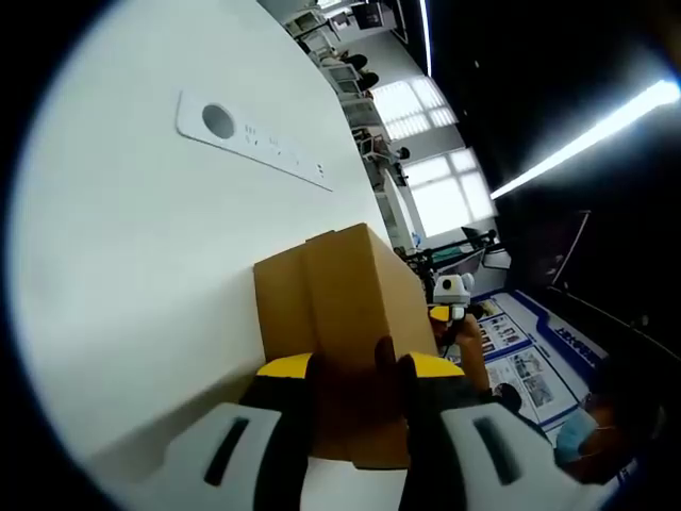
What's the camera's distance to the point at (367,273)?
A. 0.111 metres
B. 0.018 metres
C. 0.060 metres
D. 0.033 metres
A
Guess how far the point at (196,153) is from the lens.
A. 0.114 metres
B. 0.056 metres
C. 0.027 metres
A
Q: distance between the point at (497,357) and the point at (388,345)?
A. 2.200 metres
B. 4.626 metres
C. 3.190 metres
C
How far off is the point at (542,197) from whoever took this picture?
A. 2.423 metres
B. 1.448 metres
A
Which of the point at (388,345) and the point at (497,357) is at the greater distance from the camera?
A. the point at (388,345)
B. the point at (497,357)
B
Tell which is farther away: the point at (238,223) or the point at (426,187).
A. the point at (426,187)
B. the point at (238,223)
A
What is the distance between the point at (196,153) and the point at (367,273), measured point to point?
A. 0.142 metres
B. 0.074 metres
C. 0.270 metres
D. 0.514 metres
A
